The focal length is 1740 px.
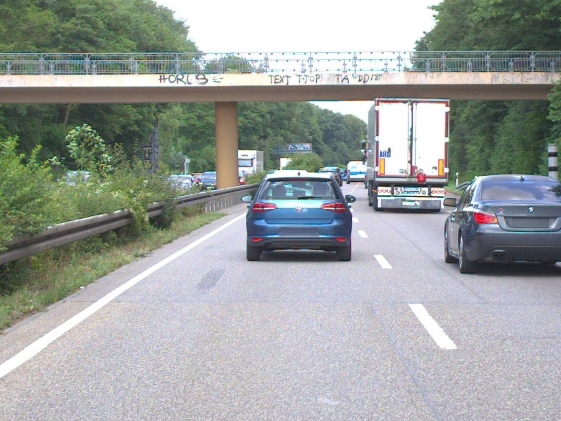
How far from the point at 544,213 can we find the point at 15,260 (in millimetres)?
7874

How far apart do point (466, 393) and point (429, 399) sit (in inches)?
19.7

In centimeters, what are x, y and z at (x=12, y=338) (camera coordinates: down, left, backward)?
(114, 241, -1564)

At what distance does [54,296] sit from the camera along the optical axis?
1940 centimetres

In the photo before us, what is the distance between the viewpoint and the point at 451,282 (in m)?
23.7

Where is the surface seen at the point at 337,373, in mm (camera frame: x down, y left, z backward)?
(1215, -430, -13082)

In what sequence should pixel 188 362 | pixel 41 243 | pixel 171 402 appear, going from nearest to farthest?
pixel 171 402
pixel 188 362
pixel 41 243

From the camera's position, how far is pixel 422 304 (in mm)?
19691

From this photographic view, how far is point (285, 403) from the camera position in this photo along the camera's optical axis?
37.5 ft

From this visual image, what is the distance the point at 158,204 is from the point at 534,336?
18.2 meters

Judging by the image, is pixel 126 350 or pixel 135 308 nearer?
pixel 126 350

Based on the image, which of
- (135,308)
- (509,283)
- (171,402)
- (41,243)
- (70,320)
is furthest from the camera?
(509,283)

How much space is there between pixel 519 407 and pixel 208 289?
10900mm

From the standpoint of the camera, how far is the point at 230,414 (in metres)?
10.8

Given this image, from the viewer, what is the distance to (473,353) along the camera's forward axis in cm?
1449

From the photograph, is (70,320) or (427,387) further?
(70,320)

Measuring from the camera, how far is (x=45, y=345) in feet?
48.9

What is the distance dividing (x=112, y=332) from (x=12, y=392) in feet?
14.4

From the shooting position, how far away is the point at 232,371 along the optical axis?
13.1 metres

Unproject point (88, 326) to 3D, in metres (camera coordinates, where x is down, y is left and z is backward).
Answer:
(1.10, 1.84, -16.73)

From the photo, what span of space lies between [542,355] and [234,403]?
402 centimetres

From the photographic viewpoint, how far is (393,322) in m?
17.5

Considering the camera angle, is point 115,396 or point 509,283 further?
point 509,283
